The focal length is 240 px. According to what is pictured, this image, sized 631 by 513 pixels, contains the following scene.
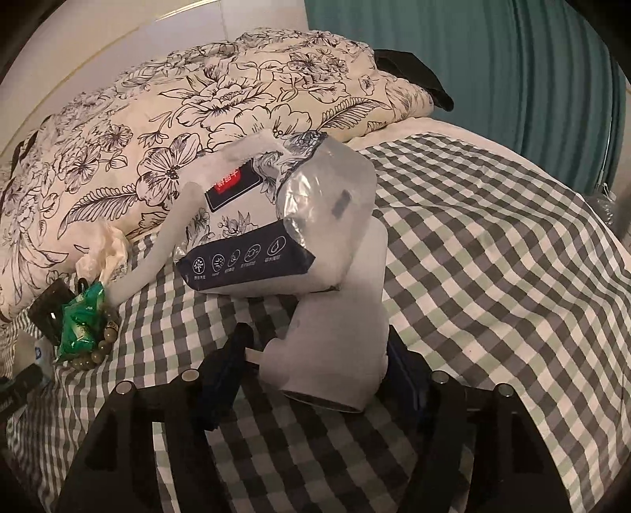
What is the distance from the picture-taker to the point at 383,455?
7.3cm

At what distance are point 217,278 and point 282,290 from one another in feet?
0.146

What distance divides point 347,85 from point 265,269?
0.342 m

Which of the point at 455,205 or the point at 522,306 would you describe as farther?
the point at 455,205

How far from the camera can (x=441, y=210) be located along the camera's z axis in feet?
0.480

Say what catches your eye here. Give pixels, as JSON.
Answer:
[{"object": "teal curtain", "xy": [513, 79]}]

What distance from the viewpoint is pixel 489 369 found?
0.273 feet

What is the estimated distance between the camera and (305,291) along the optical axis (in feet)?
0.308

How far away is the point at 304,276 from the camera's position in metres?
0.087

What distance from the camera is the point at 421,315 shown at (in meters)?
0.116

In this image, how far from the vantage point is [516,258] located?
0.374ft

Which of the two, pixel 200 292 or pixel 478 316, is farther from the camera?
pixel 200 292

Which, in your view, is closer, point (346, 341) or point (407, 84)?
point (346, 341)

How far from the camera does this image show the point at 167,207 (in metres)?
0.231

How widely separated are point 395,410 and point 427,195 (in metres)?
0.151

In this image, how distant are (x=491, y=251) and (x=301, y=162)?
123mm

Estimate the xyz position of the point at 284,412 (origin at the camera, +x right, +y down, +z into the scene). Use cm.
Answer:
(-1.4, 6.8, 9.6)

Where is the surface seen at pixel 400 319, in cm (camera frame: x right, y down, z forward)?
(4.4, 2.8, 11.8)
